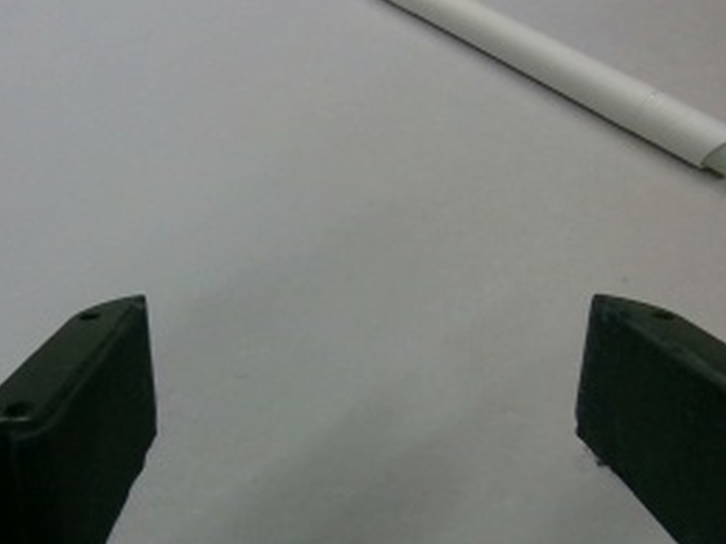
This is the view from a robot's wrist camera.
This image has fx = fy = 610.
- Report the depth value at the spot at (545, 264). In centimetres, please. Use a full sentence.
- The estimated depth of the spot at (545, 264) from the camera is 17 centimetres.
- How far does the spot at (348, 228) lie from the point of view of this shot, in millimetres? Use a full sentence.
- The camera sees the spot at (348, 228) at a depth of 174 millimetres.
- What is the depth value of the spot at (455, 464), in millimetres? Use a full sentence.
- The distance between the lens and the spot at (455, 464) is 134 millimetres.
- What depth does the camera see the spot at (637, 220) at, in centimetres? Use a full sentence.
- The spot at (637, 220) has a depth from the camera of 17 centimetres.
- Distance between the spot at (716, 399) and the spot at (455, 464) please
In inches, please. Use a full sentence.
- The actual distance between the spot at (716, 399) and the spot at (455, 464) is close to 3 inches.
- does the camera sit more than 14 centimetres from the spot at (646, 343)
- No.
